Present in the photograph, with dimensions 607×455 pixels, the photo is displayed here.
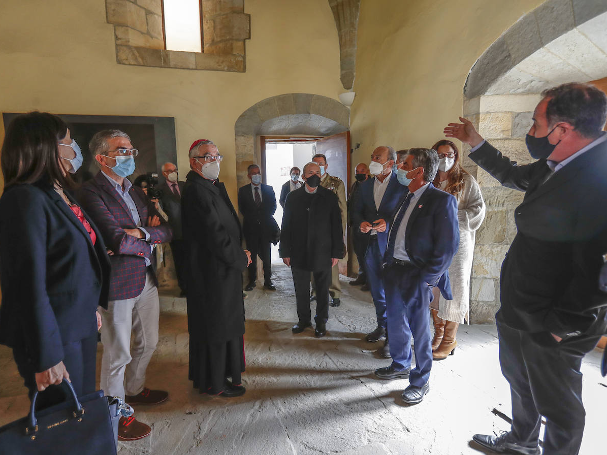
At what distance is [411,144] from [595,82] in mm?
1616

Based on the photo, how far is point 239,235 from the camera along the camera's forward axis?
2312mm

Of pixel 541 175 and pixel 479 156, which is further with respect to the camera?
pixel 479 156

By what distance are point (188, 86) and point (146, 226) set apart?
11.2ft

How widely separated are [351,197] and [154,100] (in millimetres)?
3048

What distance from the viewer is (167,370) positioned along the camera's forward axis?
2702 mm

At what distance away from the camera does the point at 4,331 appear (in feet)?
4.06

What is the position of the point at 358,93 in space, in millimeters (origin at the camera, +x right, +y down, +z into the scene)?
(846, -2073, 5220)

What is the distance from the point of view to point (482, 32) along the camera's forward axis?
2962 millimetres

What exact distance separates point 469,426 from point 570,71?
2.87 metres

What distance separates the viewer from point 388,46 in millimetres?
4306

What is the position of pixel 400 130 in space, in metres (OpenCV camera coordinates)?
(1.18, -1.19, 4.15)

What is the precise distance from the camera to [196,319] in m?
2.19

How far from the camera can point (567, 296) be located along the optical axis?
1.33 metres

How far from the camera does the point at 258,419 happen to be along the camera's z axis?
2116 millimetres

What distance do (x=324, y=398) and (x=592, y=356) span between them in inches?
89.3

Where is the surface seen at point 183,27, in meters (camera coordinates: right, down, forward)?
(-1.80, -3.00, 5.01)

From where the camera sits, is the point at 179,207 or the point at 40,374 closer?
the point at 40,374

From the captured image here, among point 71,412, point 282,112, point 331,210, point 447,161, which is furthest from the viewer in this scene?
point 282,112

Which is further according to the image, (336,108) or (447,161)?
(336,108)

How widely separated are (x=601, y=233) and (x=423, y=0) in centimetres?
339

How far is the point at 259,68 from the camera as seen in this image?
501 centimetres

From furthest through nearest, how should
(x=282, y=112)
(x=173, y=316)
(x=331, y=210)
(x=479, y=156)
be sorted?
(x=282, y=112), (x=173, y=316), (x=331, y=210), (x=479, y=156)
